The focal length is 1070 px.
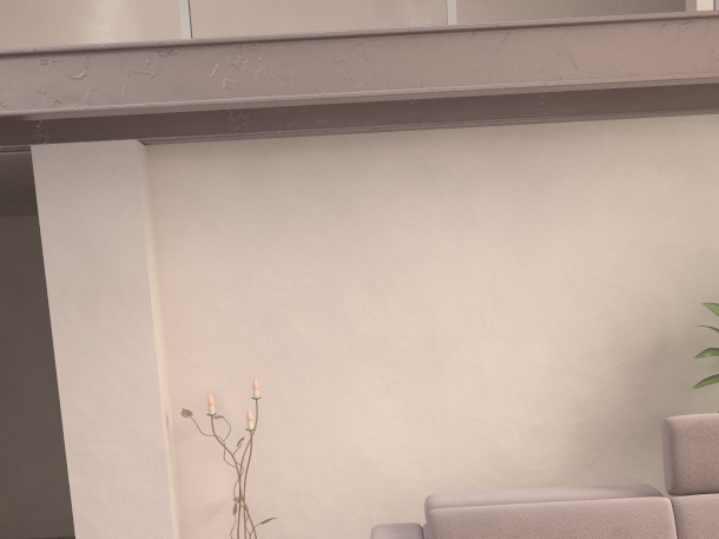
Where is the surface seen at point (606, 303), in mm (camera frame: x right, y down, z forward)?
(1003, 138, 4401)

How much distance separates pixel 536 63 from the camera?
12.2 ft

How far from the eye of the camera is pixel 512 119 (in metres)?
4.39

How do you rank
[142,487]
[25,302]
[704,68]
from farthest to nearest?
[25,302], [142,487], [704,68]

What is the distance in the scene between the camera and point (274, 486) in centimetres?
441

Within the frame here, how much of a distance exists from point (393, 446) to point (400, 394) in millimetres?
217

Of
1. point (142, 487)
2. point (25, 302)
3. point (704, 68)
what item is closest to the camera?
point (704, 68)

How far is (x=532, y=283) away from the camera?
4.41 meters

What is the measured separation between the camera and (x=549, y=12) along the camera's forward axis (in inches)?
247

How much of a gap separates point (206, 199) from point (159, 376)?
2.39 feet

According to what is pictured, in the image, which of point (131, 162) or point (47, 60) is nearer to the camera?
point (47, 60)

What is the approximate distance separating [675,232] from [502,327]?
782 millimetres

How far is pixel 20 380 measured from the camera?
22.6ft

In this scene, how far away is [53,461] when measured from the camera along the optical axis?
22.5ft

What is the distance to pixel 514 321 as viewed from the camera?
4.41 metres

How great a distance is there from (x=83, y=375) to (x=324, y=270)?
1046 mm

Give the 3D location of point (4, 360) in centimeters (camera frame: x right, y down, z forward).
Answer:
(-225, 58, 689)

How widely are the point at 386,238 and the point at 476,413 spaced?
79cm

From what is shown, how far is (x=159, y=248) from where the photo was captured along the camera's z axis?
446cm

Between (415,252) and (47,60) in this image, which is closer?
(47,60)

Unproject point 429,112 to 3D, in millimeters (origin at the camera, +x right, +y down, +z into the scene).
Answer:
(277, -590, 4432)

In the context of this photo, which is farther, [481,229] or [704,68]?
[481,229]

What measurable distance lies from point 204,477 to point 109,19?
2.97 metres
